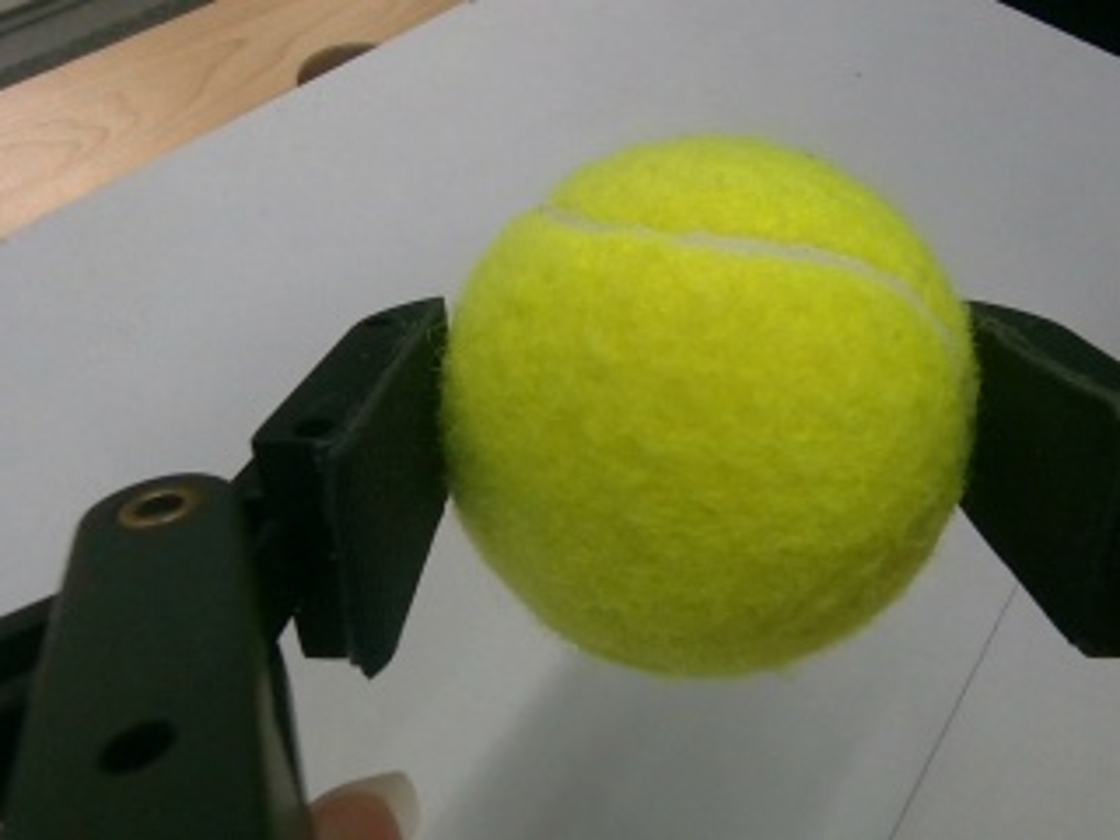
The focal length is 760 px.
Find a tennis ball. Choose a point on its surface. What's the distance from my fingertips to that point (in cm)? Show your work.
Where the fingertips would meet: pixel (684, 387), depth ≈ 10.8 cm
Tennis ball: pixel (708, 386), depth ≈ 8.1 cm
Forward = object depth − fingertip depth = 8.1 − 10.8 = -2.7 cm
Right of the fingertips ≈ 0.1 cm
Down from the fingertips ≈ 0.1 cm
Straight-line distance = √(forward² + right² + down²) = √((-2.7)² + 0.1² + 0.1²) = 2.7 cm
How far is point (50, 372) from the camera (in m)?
0.21
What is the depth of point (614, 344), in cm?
8.3
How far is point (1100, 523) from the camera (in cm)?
8.1
